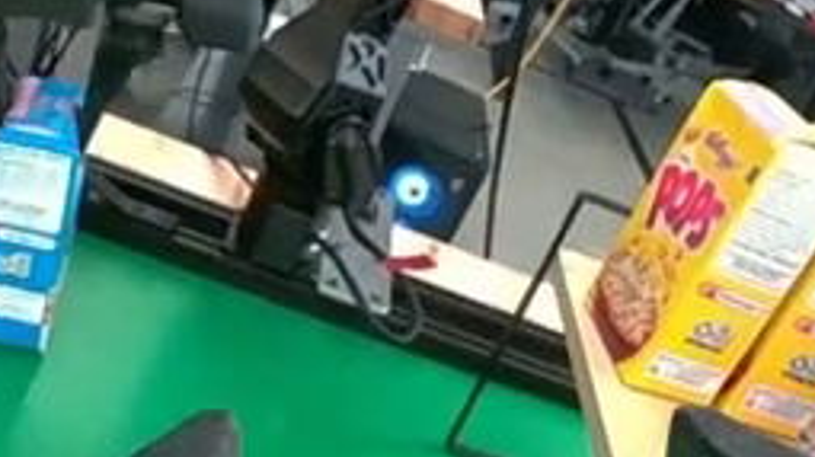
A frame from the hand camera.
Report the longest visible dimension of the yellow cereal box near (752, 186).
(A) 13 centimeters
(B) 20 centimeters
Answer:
(A)
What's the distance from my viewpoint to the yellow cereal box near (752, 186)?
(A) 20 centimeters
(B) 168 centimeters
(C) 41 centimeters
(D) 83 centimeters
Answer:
(C)
